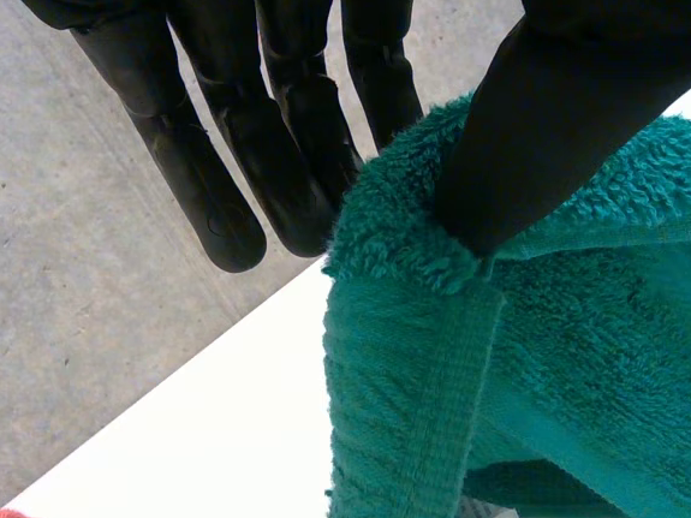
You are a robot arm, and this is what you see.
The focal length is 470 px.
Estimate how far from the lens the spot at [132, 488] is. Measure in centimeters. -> Close to 45 centimeters.
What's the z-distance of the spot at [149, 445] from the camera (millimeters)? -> Somewhere near 512 millimeters.
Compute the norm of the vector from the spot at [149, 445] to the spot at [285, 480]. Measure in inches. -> Roughly 9 inches in a straight line.
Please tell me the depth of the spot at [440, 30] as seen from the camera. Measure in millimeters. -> 937 millimeters, roughly.
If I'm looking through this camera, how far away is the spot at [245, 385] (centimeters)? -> Roughly 51 centimeters.
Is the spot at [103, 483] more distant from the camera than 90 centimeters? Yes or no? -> no
